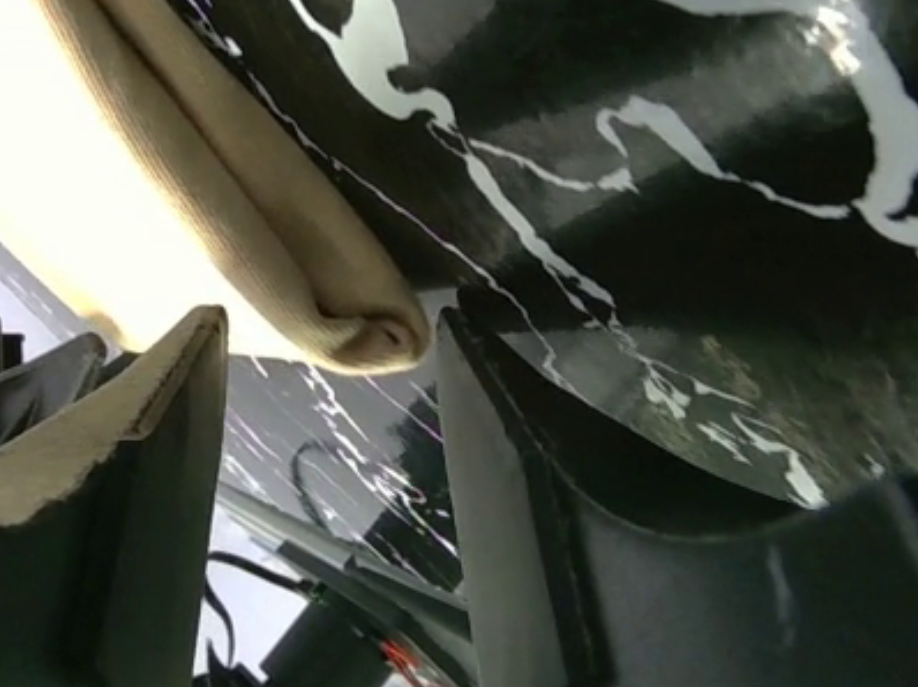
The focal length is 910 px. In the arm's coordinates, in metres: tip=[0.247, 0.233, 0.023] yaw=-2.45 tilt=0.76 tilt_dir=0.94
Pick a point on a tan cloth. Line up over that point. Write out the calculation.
Tan cloth: pixel (44, 61)
Spot straight below the gripper: (392, 272)
Error right in the picture ≈ -0.053 m
Error up in the picture ≈ 0.033 m
Picture right, in the arm's axes = (cos(yaw), sin(yaw)) = (cos(-2.45), sin(-2.45)) = (-0.770, -0.638)
Picture up, in the arm's axes = (-sin(yaw), cos(yaw)) = (0.638, -0.770)
Move = error right × picture right + error up × picture up = -0.053 × (-0.770, -0.638) + 0.033 × (0.638, -0.770) = (0.062, 0.008) m
New position = tip + move = (0.247, 0.233) + (0.062, 0.008) = (0.309, 0.241) m
Length of the move = √(0.062² + 0.008²) = 0.063 m
Already lined up (within 0.02 m)? 0.063 ≥ 0.02, so no
